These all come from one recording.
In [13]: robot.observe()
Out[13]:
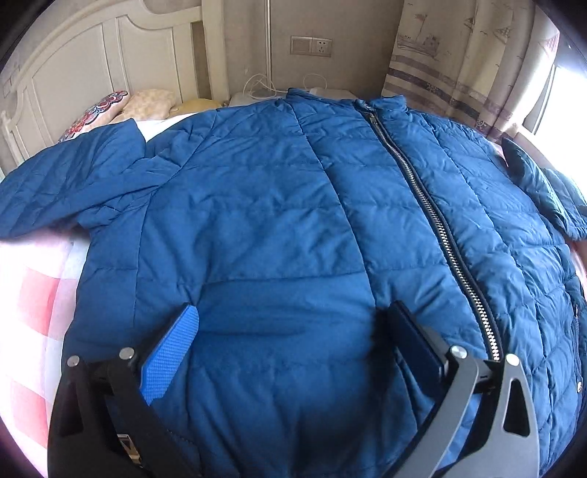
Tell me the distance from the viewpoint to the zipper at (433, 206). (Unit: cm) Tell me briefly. 15.6 centimetres, roughly.
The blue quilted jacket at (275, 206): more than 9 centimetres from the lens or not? Yes.
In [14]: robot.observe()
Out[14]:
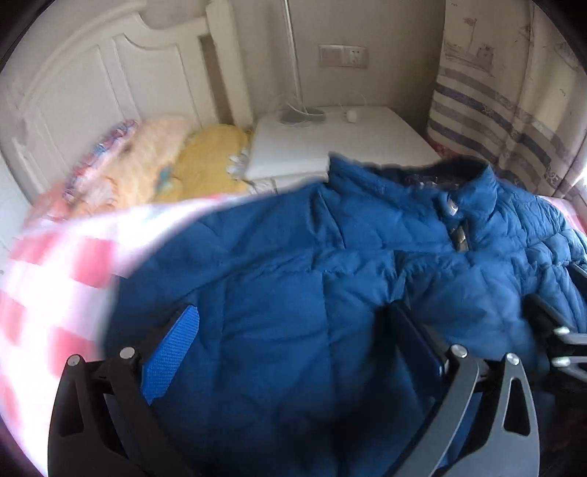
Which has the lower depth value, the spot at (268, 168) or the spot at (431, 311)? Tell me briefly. Looks like the spot at (431, 311).
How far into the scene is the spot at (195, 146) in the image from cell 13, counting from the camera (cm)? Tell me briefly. Around 18.8 centimetres.
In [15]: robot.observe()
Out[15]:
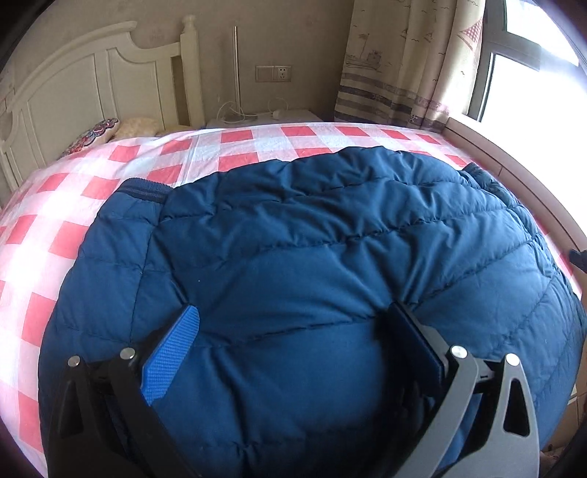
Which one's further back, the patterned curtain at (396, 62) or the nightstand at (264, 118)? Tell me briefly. The nightstand is further.
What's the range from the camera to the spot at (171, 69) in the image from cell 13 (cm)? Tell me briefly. The camera is 59.1 centimetres from the spot at (171, 69) in the image from cell 13.
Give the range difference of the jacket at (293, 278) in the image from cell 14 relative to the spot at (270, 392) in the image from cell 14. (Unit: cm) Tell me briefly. The jacket at (293, 278) in the image from cell 14 is farther by 4.5 centimetres.
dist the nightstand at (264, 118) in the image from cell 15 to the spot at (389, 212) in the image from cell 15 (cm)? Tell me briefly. The distance is about 94.2 centimetres.
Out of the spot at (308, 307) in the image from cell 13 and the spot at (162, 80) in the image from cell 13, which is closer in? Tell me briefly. The spot at (308, 307) in the image from cell 13, I think.
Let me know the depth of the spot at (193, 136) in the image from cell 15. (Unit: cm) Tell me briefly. The camera is 37.6 centimetres from the spot at (193, 136) in the image from cell 15.
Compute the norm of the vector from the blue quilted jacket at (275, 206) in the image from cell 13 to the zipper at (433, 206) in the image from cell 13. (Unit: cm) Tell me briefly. I get 12.4 centimetres.
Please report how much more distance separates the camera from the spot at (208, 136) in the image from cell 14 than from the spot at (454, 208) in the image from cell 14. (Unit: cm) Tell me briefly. 48.6 centimetres behind.
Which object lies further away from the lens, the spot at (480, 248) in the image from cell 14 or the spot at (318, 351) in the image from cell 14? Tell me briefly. The spot at (480, 248) in the image from cell 14 is farther.
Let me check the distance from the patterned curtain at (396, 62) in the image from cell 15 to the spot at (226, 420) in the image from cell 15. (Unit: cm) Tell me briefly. Straight line: 96.2 centimetres.
